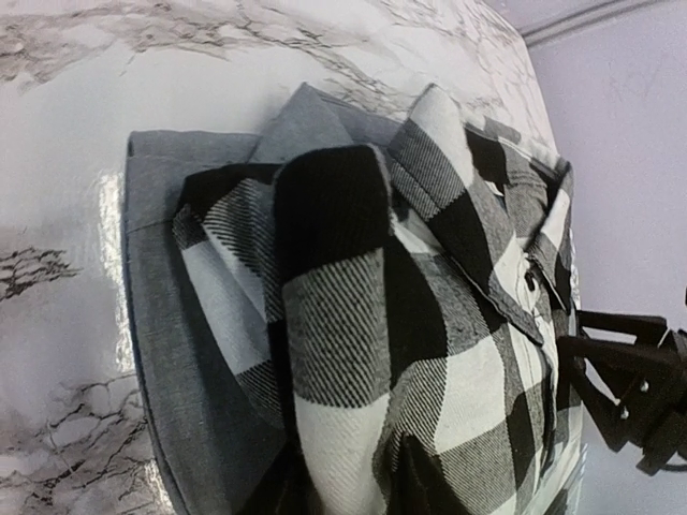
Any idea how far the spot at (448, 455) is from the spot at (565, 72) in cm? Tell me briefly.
Estimated: 62.6 centimeters.
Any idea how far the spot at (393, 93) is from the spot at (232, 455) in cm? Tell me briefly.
Estimated: 23.1 centimeters.
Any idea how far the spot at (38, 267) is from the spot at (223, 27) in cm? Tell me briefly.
Estimated: 14.3 centimeters.
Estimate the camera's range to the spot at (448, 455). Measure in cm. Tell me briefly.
10.9 centimeters.
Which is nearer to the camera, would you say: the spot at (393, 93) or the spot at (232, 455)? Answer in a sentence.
The spot at (232, 455) is in front.
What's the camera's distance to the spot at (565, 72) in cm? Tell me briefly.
47.5 centimeters or so.
